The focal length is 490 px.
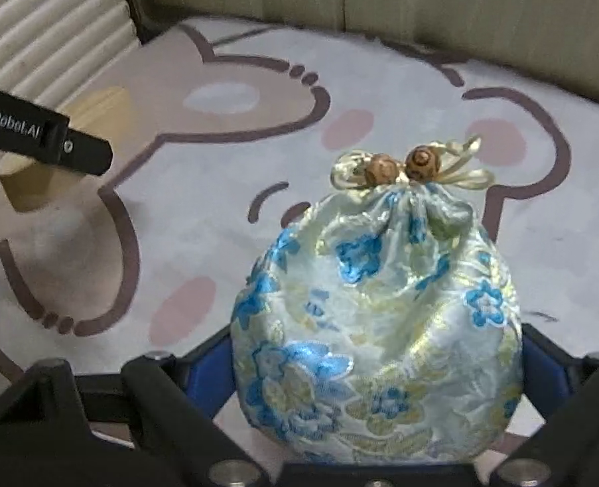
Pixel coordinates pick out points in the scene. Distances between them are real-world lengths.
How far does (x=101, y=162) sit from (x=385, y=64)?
0.262 m

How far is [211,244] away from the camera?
0.986 feet

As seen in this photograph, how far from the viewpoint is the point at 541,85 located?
0.340 meters

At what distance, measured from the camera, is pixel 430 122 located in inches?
13.34

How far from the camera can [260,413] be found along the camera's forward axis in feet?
0.387

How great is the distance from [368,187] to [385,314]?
42 mm

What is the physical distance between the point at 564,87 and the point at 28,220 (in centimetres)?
43.5

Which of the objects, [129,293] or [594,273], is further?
[129,293]

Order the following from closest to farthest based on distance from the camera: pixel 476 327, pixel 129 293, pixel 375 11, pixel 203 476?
pixel 203 476
pixel 476 327
pixel 129 293
pixel 375 11

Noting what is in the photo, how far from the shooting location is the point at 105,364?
25.9 cm

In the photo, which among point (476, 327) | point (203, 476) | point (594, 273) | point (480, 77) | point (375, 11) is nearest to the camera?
point (203, 476)

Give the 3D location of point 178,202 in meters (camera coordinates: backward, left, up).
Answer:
(-0.327, 0.082, 0.027)

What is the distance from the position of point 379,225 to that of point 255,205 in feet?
0.625

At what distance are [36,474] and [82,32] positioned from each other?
1.549 feet

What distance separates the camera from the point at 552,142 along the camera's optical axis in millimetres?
311

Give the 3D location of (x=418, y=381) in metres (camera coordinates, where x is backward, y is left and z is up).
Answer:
(-0.102, -0.025, -0.030)

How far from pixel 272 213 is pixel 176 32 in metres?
0.281

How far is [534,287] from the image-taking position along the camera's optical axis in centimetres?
25.2

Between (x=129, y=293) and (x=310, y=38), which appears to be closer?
(x=129, y=293)

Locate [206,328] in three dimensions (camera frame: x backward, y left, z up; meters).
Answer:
(-0.265, 0.051, -0.046)

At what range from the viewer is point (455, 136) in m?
0.328

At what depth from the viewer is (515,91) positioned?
341 millimetres
